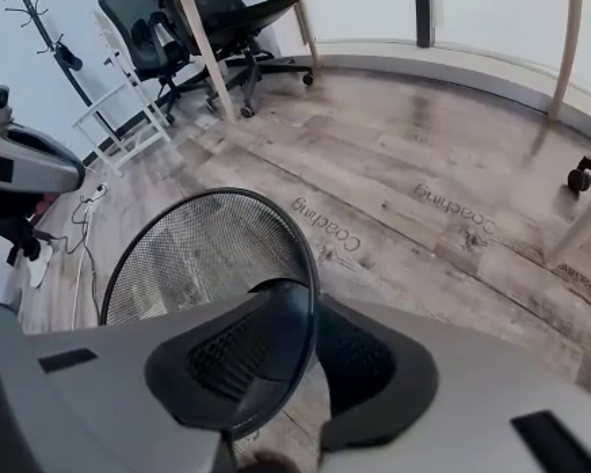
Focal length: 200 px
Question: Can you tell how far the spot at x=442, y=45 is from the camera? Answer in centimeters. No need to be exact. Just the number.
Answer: 66

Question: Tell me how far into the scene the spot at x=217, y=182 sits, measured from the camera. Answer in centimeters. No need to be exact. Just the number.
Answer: 67

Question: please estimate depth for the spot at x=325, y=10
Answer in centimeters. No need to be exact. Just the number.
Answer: 90

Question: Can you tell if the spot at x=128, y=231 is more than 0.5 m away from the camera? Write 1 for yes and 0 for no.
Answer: 1

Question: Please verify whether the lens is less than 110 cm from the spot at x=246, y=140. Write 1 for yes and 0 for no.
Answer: 1

